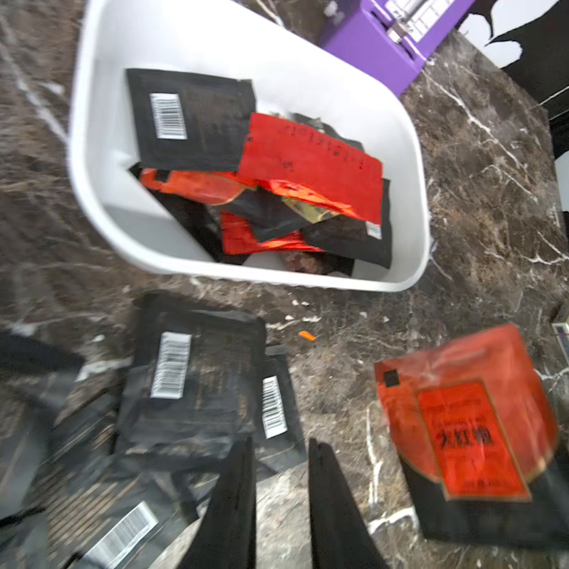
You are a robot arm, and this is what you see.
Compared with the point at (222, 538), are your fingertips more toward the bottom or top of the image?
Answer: top
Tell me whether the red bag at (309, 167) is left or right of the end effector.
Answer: right
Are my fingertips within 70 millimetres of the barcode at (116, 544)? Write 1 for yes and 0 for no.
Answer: 0
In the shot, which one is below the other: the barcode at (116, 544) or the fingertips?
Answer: the barcode at (116, 544)
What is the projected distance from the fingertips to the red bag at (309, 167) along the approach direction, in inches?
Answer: 6.5 inches
